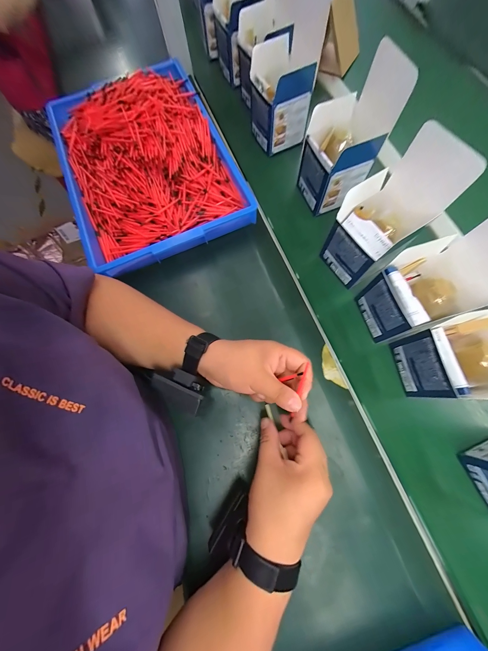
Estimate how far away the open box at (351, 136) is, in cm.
36.1
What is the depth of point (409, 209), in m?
0.274
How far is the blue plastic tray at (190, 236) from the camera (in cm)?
43.1
